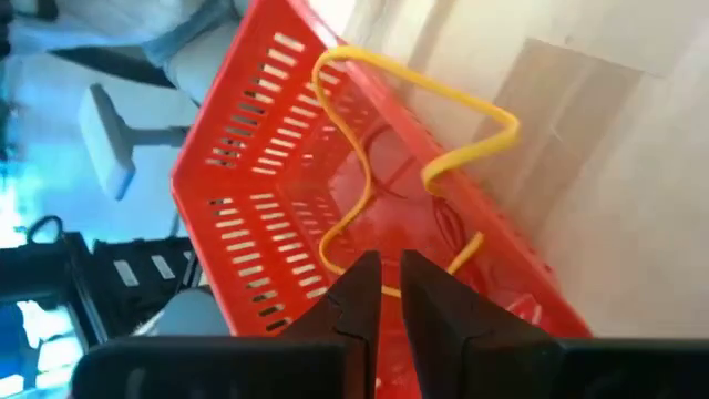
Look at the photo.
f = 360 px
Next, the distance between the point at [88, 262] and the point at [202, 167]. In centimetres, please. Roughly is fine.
36cm

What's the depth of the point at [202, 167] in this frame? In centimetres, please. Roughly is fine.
18cm

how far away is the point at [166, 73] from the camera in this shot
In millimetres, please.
724mm

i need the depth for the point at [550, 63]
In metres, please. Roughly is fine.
0.13m

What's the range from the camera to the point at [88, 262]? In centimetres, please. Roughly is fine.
43cm

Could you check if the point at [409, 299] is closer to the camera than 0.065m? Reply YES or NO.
NO

